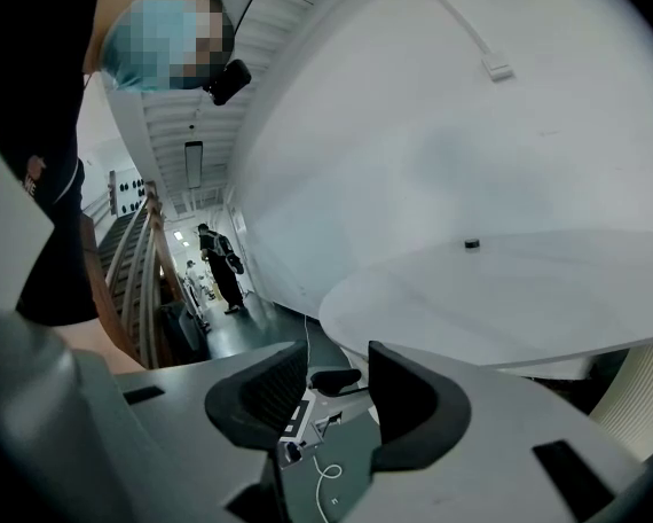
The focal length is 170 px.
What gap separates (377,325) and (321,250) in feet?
3.324

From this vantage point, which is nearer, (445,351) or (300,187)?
(445,351)

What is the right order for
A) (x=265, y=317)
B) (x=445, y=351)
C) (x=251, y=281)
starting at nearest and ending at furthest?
(x=445, y=351), (x=265, y=317), (x=251, y=281)

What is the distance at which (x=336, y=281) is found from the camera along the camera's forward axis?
4.094 ft

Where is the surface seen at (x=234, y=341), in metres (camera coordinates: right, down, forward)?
(-1.122, 0.968, 1.878)

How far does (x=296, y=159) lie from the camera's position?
45.32 inches

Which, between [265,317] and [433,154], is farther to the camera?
[265,317]

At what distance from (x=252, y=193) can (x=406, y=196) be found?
189.1 centimetres

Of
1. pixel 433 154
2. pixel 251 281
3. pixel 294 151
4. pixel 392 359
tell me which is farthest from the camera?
pixel 251 281

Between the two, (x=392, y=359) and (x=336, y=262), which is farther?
(x=336, y=262)

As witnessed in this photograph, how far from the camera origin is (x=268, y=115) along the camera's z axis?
1234mm

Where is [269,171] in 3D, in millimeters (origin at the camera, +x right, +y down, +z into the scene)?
(-547, -850, 1491)

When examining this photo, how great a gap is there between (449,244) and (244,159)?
7.660ft

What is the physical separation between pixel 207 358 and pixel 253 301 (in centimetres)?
169.5

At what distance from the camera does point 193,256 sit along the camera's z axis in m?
3.531

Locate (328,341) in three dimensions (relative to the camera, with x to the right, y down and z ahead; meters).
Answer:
(0.011, 0.706, 1.459)

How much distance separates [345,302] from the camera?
1.349ft

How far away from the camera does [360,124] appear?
0.698m

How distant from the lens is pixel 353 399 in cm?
21.3

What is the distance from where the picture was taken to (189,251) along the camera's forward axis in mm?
3503

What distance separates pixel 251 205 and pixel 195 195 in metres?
1.852

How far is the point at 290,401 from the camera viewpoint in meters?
0.082

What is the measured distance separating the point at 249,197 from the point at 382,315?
7.599 feet
